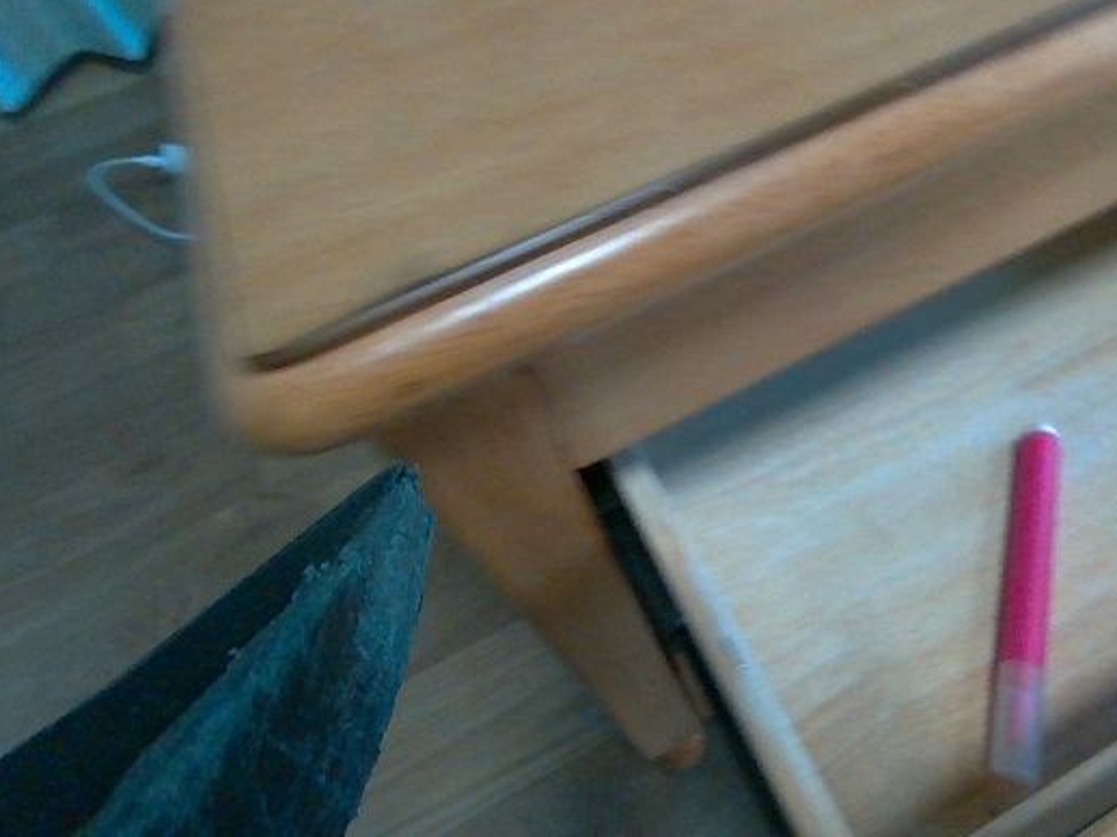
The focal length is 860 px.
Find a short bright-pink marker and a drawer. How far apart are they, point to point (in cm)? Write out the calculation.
Short bright-pink marker: pixel (1025, 598), depth ≈ 29.6 cm
Drawer: pixel (820, 518), depth ≈ 32.9 cm
Offset in the image plane ≈ 6.9 cm
Depth offset = 32.9 - 29.6 = 3.3 cm
Total distance = √(offset in the image plane² + depth offset²) = √(6.9² + 3.3²) = 7.6 cm
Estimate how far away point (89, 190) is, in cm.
106.4
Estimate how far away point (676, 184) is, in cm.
16.9
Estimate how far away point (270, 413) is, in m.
0.161
